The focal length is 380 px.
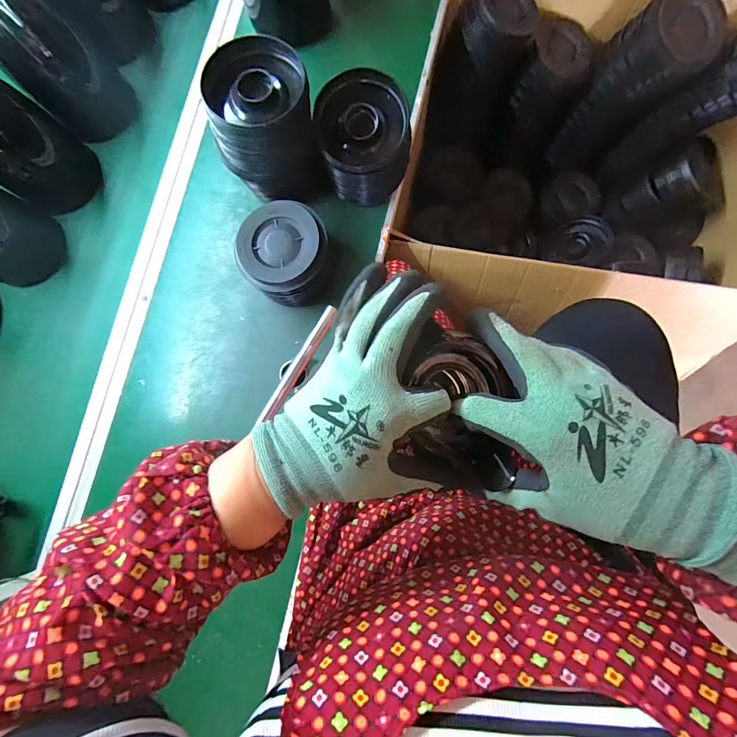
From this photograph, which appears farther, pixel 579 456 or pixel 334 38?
pixel 334 38

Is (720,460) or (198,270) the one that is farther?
(198,270)

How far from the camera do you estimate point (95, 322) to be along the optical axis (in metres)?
0.61

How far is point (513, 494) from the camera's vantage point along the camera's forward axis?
240mm

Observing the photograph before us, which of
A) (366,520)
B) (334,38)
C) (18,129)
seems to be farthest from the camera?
(334,38)

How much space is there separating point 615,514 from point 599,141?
2.688ft

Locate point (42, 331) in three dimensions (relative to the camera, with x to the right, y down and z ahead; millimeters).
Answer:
(-528, -60, 610)

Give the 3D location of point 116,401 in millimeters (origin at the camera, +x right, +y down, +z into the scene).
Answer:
(-380, 49, 569)

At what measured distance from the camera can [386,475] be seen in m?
0.24

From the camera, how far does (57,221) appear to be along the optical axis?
0.61 metres

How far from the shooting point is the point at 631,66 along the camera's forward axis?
0.63 meters

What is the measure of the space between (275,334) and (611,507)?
18.26 inches

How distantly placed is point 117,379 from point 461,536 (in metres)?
0.54

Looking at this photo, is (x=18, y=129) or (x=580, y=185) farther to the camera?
(x=580, y=185)

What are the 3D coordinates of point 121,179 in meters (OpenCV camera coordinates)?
(-0.403, -0.308, 0.616)

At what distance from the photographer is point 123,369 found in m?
0.57

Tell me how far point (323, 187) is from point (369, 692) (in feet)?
1.93

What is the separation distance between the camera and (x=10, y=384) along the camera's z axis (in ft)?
1.98

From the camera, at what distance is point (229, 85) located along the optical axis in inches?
17.64

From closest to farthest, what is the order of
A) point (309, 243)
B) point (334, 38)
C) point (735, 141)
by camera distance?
point (309, 243), point (334, 38), point (735, 141)

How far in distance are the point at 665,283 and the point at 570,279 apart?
13.8 cm

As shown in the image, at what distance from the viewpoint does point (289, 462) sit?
0.23 m

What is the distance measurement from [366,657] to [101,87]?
835 millimetres
